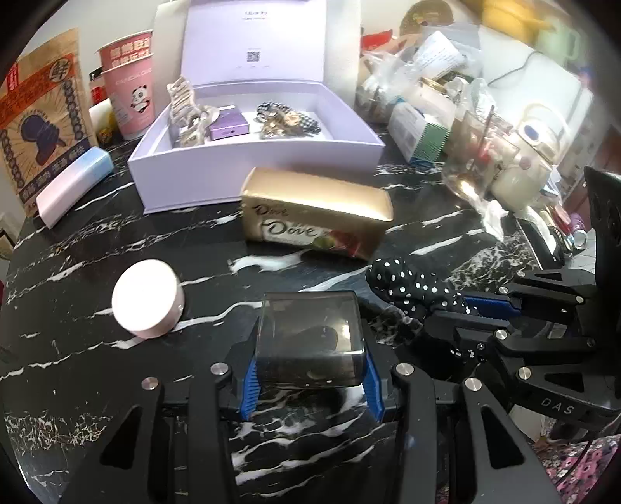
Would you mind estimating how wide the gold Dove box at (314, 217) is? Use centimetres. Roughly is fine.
5 centimetres
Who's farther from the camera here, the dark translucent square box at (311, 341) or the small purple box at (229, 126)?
The small purple box
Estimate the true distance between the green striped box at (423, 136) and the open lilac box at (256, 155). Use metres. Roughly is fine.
0.23 metres
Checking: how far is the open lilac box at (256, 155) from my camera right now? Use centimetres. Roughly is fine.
17 centimetres
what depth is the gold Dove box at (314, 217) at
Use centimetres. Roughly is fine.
15 centimetres
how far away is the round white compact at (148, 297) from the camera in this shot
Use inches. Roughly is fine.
5 inches
